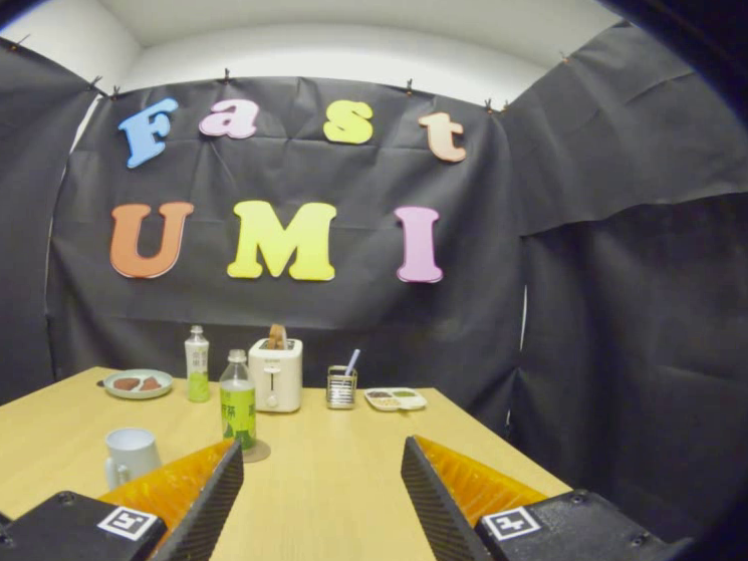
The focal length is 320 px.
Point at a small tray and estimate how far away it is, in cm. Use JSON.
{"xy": [395, 400], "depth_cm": 80.4}
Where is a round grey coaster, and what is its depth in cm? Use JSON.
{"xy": [259, 451], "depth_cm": 52.8}
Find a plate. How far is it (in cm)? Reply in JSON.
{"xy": [137, 384], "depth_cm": 77.5}
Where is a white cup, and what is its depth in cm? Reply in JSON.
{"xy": [130, 452], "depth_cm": 34.0}
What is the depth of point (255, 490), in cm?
39.3
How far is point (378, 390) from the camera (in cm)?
90.1
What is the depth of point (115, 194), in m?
0.958
